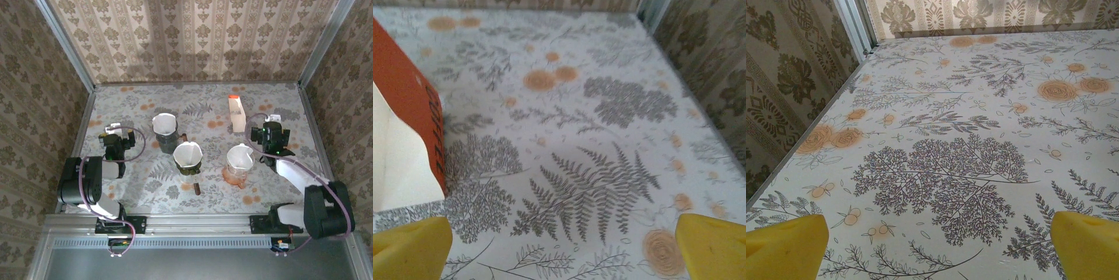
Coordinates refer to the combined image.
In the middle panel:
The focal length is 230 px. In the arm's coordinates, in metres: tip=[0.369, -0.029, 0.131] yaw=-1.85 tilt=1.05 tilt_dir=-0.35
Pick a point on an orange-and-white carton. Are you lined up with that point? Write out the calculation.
Orange-and-white carton: at (408, 105)
Where the gripper would land, going straight down: (545, 263)
Gap right in the picture ~ -0.109 m
Gap up in the picture ~ 0.094 m
Picture right, in the arm's axes = (cos(yaw), sin(yaw)) = (cos(-1.85), sin(-1.85)) = (-0.276, -0.961)
Picture up, in the arm's axes = (-sin(yaw), cos(yaw)) = (0.961, -0.276)
Move = gap right * picture right + gap up * picture up = -0.109 * (-0.276, -0.961) + 0.094 * (0.961, -0.276) = (0.120, 0.079) m
Target = tip + move = (0.369, -0.029) + (0.120, 0.079) = (0.489, 0.050) m
Length of the move = sqrt(0.120**2 + 0.079**2) = 0.144 m
Lined up (within 0.02 m)? 0.144 >= 0.02, so no
